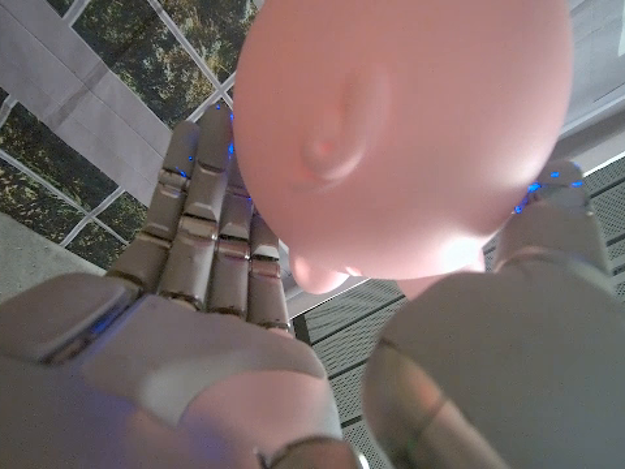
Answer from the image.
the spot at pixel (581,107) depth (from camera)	25.4 inches
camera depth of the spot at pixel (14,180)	19.5 inches
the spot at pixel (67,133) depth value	18.5 inches
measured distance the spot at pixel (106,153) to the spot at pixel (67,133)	2.5 inches
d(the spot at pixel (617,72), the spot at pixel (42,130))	41.0 inches
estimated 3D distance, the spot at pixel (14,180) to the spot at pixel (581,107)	43.5 inches
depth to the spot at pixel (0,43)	15.1 inches
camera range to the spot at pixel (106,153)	19.8 inches
